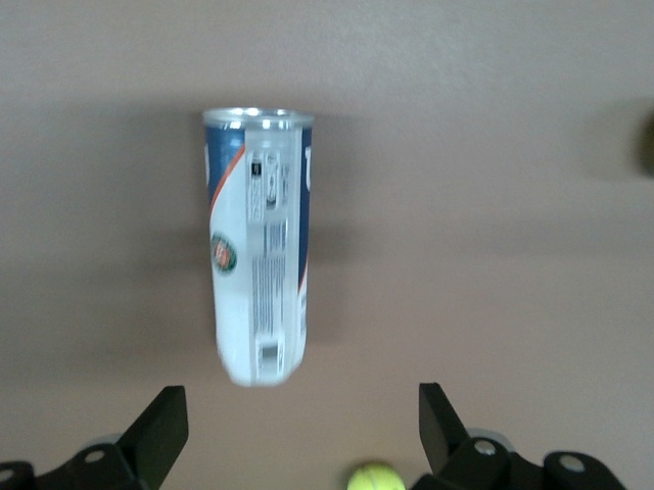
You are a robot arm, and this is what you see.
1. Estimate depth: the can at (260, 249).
roughly 26.6 centimetres
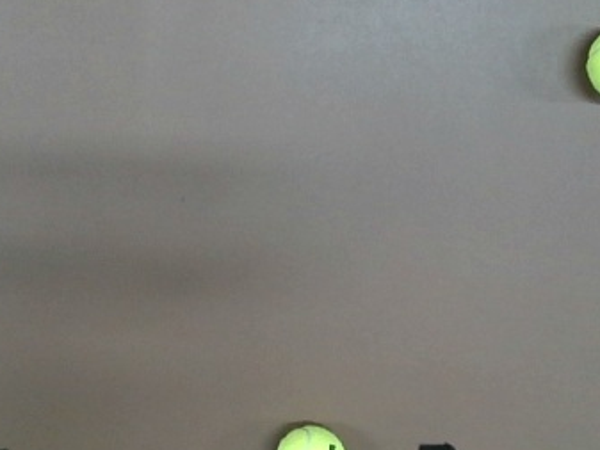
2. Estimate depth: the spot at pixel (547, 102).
roughly 61.1 centimetres
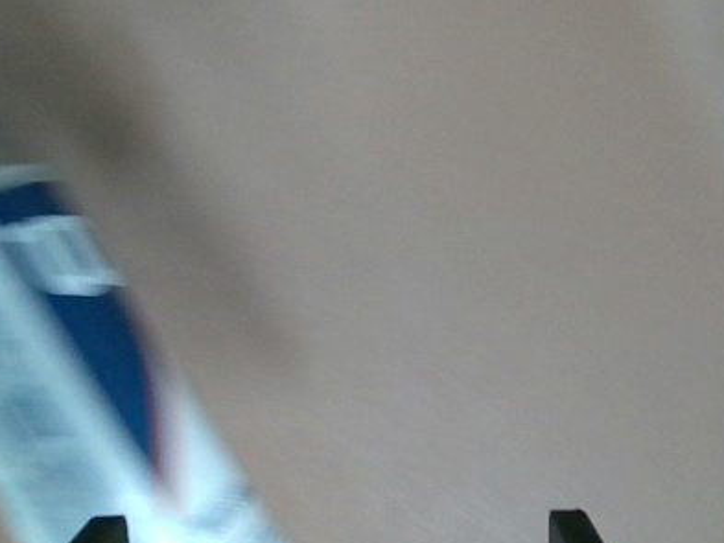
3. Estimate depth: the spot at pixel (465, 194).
roughly 33.5 centimetres
